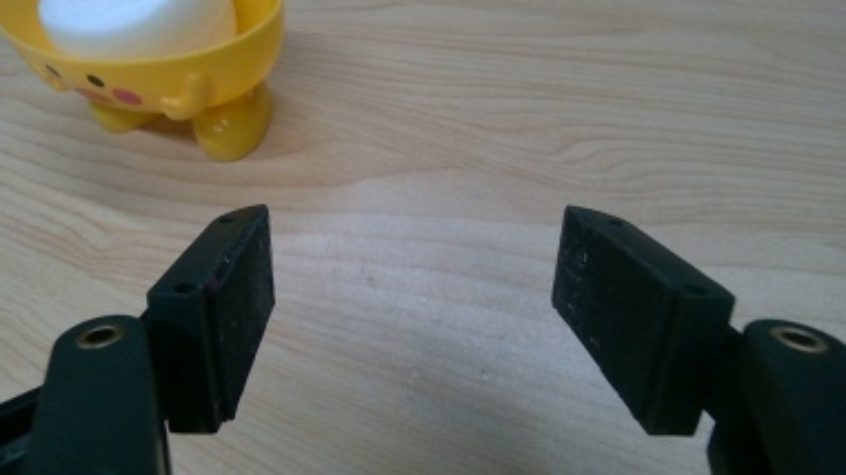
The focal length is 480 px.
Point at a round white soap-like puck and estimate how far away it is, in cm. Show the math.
Position in the image: (127, 5)
Endpoints: (38, 7), (232, 7)
Apparent size = 232 - 38 = 194 px
Real size ≈ 6.5 cm
Depth = focal length · real size / apparent size = 480 · 6.5 / 194 = 16.1 cm
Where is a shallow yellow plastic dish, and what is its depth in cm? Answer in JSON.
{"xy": [203, 85], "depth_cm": 16.2}
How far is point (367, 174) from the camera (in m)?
0.186
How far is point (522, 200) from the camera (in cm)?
17.0
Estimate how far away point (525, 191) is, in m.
0.172
